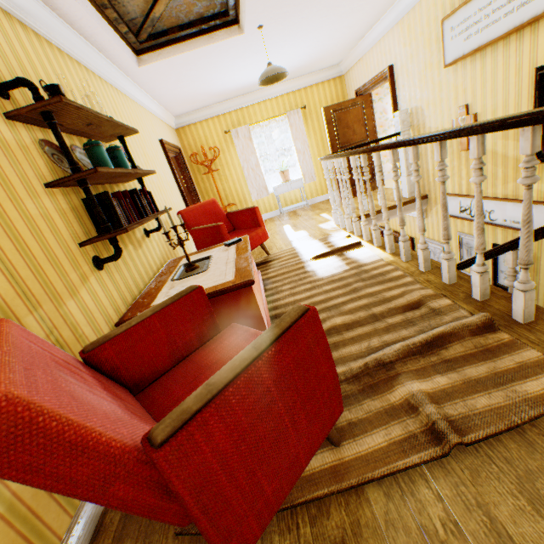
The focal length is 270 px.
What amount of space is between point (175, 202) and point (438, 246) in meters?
5.15

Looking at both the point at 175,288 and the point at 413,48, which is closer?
the point at 175,288

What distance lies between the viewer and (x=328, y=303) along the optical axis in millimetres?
2660

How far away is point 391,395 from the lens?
5.11 feet

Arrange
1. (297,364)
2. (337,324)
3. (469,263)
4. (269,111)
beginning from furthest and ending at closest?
(269,111) > (469,263) > (337,324) > (297,364)

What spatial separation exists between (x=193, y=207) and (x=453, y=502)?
436cm

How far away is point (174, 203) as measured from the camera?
4848 millimetres

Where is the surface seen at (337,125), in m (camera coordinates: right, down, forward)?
(1.57, -3.53, 6.55)

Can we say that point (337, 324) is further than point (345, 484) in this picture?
Yes

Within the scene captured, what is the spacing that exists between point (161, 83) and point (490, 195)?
5.60 meters

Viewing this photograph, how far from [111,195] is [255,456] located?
2.26 meters

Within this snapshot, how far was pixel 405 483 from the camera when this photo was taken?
1180 mm

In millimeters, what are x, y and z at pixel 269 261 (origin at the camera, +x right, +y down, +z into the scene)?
(-47, -169, 4320)

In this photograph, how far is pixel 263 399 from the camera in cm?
87

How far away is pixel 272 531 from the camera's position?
116 centimetres

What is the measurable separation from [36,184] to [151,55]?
3.30m

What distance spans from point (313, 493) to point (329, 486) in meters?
0.08

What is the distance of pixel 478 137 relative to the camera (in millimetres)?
1694

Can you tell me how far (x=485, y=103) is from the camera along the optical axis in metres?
3.62

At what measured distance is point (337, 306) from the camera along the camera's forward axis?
8.39 ft

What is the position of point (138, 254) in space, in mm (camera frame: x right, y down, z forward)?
(-1397, -182, 2838)

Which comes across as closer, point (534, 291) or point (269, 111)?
point (534, 291)

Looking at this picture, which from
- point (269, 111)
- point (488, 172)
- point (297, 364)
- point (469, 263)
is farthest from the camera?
point (269, 111)
